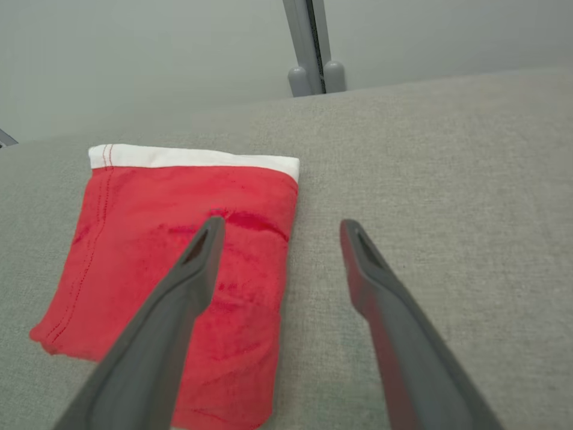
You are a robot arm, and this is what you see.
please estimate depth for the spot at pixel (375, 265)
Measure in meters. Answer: 0.085 m.
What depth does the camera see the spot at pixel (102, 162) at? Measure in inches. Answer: 8.5 in.
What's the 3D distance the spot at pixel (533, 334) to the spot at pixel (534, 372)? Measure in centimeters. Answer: 1.9 cm.
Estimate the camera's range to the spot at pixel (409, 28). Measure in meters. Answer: 0.475 m.
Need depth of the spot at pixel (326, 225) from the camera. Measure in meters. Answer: 0.210 m.
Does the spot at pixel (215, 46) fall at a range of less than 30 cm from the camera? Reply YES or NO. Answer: NO.
